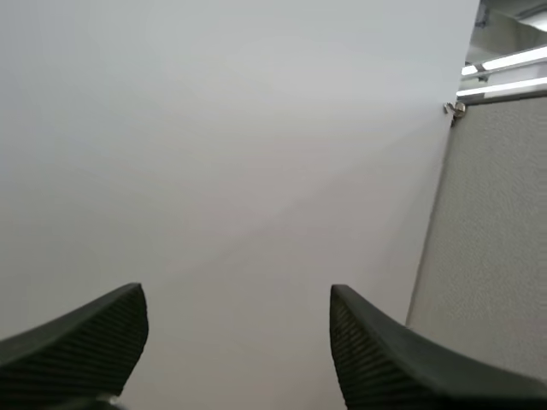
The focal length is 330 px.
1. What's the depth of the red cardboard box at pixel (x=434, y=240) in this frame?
The camera can't see the red cardboard box from here.
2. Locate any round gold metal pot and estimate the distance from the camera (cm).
I'd need a view that shows the round gold metal pot, and this one doesn't.
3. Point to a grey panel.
(x=486, y=231)
